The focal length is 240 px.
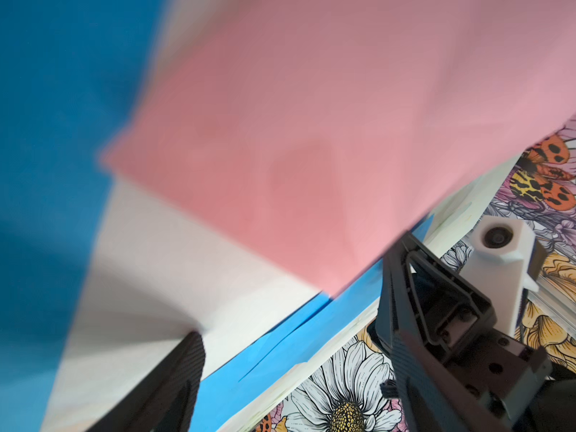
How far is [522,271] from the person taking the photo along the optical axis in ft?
0.590

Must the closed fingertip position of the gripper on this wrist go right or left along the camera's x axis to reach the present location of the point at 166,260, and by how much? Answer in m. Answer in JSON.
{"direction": "left", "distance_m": 0.039}

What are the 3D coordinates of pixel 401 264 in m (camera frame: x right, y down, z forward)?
(0.079, 0.032, 0.165)

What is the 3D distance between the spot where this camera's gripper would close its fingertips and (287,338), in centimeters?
10.1

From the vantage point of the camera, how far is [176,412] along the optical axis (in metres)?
0.083

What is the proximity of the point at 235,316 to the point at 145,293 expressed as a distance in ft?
0.156

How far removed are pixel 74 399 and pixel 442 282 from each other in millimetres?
198

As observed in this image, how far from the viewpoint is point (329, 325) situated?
0.256 m

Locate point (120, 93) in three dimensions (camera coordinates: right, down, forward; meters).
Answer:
(-0.027, -0.019, 0.040)

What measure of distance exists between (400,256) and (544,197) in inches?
12.04

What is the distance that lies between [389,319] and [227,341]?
0.365ft

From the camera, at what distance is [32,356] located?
6.7cm

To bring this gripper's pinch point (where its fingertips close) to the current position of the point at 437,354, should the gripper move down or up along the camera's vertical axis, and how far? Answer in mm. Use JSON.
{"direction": "down", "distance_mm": 32}

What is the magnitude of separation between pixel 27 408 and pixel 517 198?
522mm

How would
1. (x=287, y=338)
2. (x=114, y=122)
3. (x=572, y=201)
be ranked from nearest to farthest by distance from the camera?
(x=114, y=122)
(x=287, y=338)
(x=572, y=201)

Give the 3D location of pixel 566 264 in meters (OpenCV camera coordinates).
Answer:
(0.467, 0.076, 0.382)

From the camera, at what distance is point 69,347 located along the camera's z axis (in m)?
0.071

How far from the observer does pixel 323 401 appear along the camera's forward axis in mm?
627

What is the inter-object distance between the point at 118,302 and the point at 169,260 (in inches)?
0.70

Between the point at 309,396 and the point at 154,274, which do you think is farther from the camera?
the point at 309,396

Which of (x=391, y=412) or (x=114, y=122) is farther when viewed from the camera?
(x=391, y=412)

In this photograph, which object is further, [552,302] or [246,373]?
[552,302]

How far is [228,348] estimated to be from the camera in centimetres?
13.3

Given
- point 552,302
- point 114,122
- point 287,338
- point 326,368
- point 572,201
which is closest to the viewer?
point 114,122

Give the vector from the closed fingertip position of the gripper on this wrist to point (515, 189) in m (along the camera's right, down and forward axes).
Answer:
(0.338, -0.085, 0.248)

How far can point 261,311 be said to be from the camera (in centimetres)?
12.3

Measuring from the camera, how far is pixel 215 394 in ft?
0.587
